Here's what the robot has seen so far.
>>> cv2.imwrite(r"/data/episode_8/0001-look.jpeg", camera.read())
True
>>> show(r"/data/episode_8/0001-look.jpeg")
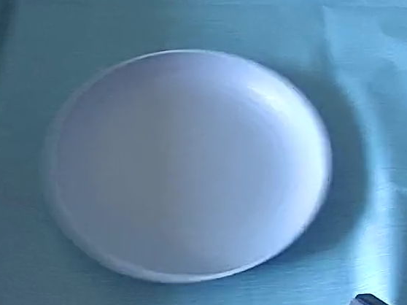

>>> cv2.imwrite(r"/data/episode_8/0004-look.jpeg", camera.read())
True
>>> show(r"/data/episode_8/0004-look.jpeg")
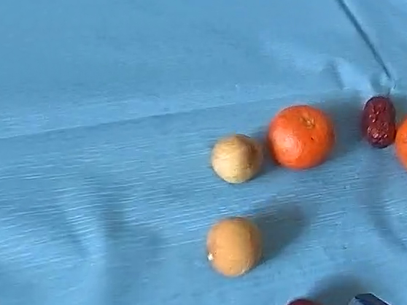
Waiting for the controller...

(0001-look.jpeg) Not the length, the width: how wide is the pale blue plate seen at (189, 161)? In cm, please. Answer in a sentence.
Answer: For the pale blue plate seen at (189, 161), the width is 19.9 centimetres.
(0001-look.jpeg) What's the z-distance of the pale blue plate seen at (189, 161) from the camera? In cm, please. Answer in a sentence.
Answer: The depth of the pale blue plate seen at (189, 161) is 38.8 centimetres.
